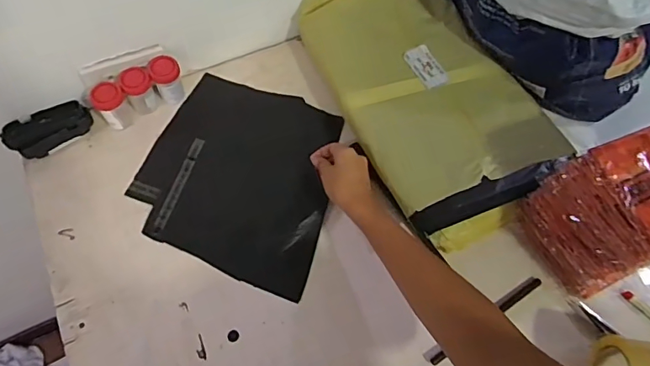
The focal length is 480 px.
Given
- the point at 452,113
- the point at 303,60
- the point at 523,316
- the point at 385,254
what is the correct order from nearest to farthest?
the point at 385,254 → the point at 523,316 → the point at 452,113 → the point at 303,60

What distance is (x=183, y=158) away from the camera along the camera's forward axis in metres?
0.702

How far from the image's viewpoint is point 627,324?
62.7cm

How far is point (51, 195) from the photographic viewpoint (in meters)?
0.666

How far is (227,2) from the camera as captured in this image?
734 millimetres

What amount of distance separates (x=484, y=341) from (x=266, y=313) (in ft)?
0.886

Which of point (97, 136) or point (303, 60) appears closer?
point (97, 136)

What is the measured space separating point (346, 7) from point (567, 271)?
1.609 feet

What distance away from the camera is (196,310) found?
605 mm

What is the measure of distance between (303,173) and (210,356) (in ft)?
0.886

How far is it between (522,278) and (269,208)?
35.1 centimetres

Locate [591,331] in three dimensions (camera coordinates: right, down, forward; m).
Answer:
(0.326, 0.181, 0.603)

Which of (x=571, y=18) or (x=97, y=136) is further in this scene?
(x=97, y=136)

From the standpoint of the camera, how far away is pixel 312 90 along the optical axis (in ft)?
2.495

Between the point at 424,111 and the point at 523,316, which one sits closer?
the point at 523,316

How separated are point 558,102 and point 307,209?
15.96 inches

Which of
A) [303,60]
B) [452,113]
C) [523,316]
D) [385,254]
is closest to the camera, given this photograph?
[385,254]

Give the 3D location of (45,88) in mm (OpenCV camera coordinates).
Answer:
(-414, -140, 695)

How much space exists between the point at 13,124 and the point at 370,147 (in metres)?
0.515

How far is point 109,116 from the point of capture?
69.9cm

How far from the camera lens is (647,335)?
619 mm

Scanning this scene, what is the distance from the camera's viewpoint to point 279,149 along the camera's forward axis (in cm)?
72.1

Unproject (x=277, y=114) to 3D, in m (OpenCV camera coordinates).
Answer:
(-0.074, -0.108, 0.748)
